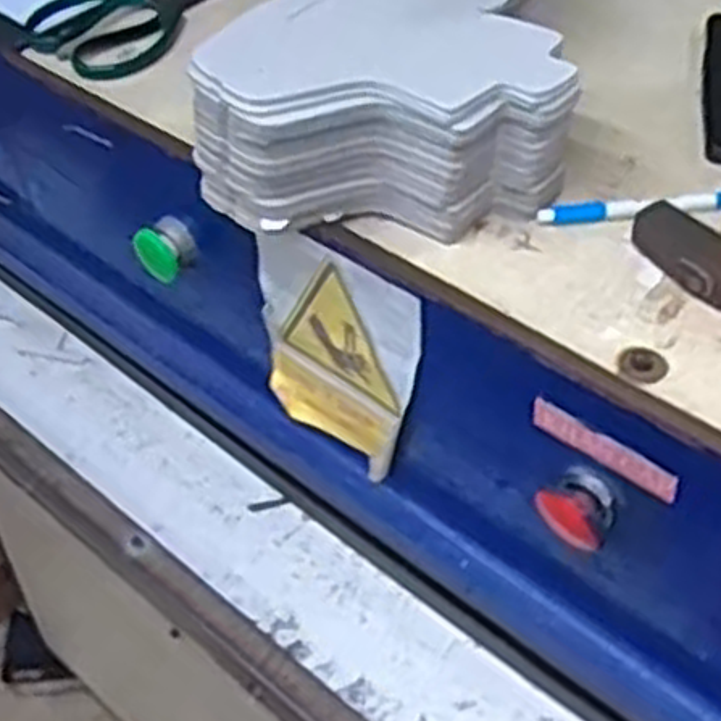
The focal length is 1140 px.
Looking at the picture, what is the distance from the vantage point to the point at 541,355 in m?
0.567

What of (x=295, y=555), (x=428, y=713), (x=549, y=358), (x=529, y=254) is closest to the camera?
(x=549, y=358)

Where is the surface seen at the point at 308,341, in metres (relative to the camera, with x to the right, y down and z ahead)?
(-0.032, -0.012, 0.708)

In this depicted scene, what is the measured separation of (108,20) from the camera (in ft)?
2.608

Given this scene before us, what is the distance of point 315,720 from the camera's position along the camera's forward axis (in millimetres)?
695

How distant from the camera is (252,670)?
2.375 feet

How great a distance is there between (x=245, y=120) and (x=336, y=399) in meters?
0.213

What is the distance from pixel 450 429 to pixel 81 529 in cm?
31.5

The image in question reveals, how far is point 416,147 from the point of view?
0.603 m

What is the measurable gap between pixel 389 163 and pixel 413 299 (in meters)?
0.076

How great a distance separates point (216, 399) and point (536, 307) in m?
0.320

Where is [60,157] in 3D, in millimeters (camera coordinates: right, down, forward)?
(-229, -155, 853)

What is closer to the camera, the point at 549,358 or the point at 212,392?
the point at 549,358

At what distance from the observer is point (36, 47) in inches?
30.88

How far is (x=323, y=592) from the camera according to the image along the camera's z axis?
0.779 metres

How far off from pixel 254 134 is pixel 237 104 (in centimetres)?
1.8

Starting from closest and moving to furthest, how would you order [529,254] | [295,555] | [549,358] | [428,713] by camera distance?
1. [549,358]
2. [529,254]
3. [428,713]
4. [295,555]

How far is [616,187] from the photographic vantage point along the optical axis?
0.659 meters

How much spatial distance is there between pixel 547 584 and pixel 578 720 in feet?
0.337

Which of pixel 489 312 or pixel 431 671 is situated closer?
pixel 489 312

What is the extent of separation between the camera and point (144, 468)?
86.3 centimetres

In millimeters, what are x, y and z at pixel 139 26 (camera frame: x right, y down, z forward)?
(-158, -238, 794)

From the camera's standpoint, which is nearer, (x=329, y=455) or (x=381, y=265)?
(x=381, y=265)
